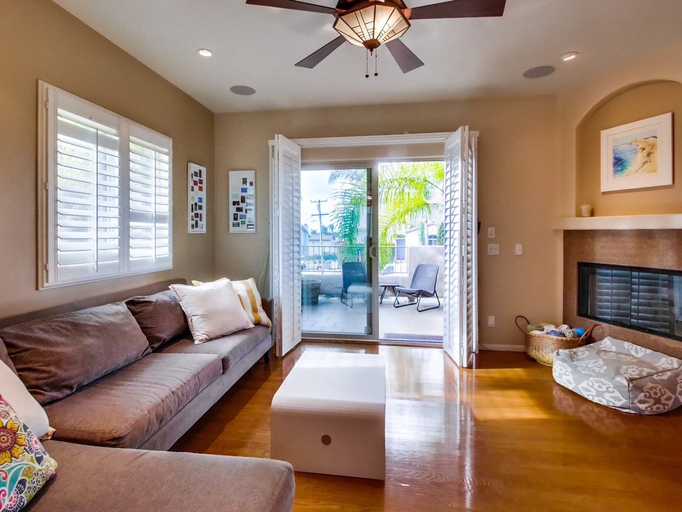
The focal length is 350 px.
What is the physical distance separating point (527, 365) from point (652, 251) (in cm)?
136

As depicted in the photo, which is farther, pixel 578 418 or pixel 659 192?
pixel 659 192

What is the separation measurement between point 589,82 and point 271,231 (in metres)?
3.24

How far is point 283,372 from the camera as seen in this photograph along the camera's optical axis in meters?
3.08

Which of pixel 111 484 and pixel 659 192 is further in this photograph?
pixel 659 192

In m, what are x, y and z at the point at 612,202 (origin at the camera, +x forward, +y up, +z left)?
(3.21, 0.48, -2.42)

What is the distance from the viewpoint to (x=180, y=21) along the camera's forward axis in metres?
2.25

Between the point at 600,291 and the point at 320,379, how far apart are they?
284 cm

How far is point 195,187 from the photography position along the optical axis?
354 cm

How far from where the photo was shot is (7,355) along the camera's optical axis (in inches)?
59.5

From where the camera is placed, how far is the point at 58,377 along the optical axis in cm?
158

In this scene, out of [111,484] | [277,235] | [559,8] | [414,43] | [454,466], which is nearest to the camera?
[111,484]

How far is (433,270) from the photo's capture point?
17.8ft

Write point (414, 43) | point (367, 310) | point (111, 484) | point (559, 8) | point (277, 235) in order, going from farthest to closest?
point (367, 310) → point (277, 235) → point (414, 43) → point (559, 8) → point (111, 484)

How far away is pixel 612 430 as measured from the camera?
7.25ft

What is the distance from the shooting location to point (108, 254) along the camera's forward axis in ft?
7.80

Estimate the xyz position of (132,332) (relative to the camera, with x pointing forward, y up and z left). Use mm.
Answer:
(2088, -462, 1271)

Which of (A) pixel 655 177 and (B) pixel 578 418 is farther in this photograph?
(A) pixel 655 177

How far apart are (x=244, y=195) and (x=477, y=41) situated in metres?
2.66

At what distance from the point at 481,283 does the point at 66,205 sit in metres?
3.57

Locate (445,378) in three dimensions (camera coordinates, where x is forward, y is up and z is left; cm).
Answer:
(298, -103, -87)

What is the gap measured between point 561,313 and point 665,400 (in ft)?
4.24

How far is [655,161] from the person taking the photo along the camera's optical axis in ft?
9.53
